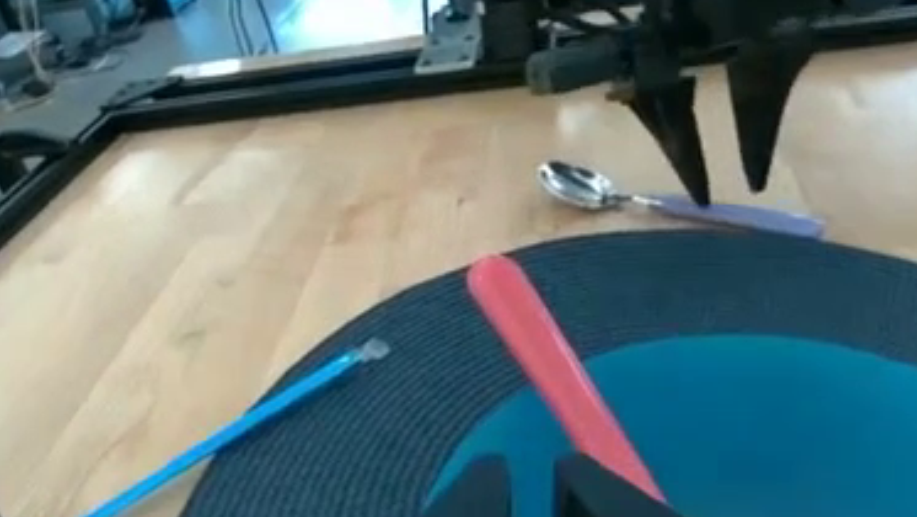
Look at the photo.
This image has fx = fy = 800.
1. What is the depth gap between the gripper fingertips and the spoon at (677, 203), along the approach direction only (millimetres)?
approx. 356 mm
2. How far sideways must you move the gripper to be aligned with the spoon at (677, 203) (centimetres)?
11.8 cm to the right
